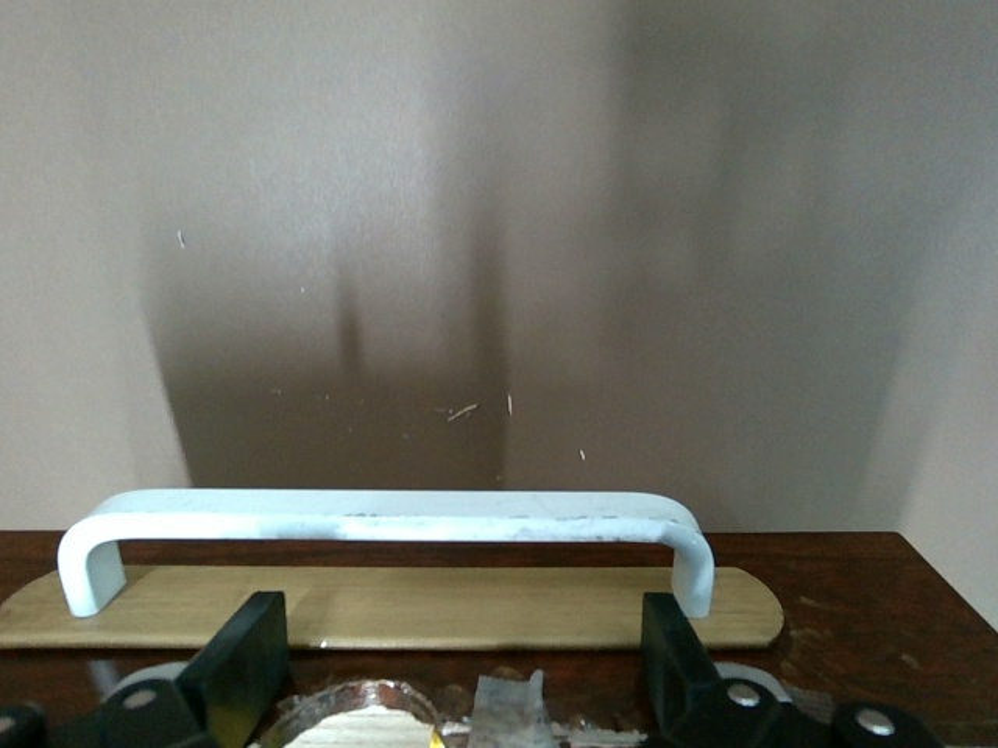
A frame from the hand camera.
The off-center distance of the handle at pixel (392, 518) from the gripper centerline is 1.8 centimetres left.
